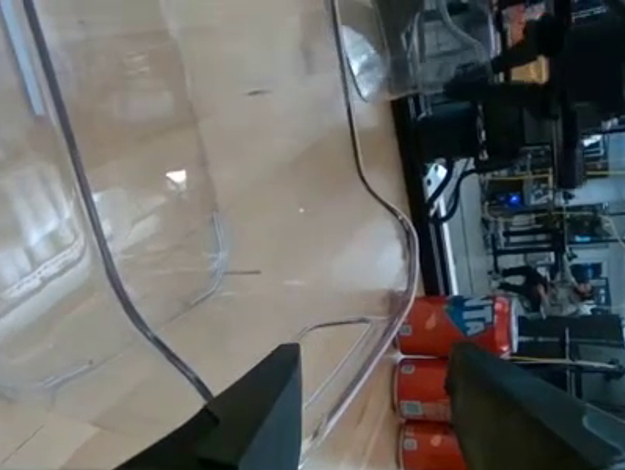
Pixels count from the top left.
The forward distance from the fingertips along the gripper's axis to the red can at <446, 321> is 37.5 centimetres.
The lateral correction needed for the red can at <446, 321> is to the right.
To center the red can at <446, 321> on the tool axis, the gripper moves 12.1 centimetres to the right and 16.2 centimetres down.
